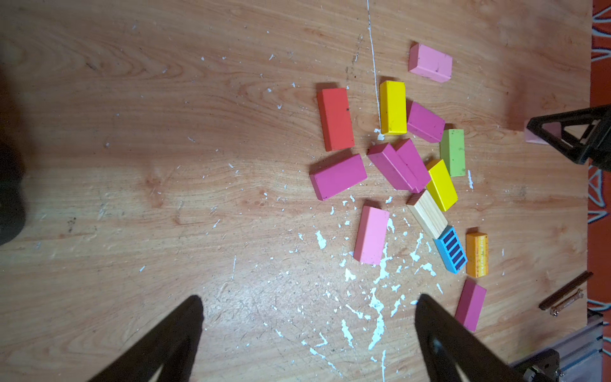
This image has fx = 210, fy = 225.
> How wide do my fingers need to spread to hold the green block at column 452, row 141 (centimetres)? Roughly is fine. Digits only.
3
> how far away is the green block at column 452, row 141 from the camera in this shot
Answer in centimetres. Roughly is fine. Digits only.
29
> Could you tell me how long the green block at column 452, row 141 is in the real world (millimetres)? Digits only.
60
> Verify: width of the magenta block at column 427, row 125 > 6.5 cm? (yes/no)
no
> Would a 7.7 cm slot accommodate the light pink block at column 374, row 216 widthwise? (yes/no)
yes
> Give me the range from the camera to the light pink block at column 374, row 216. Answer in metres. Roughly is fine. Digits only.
0.24
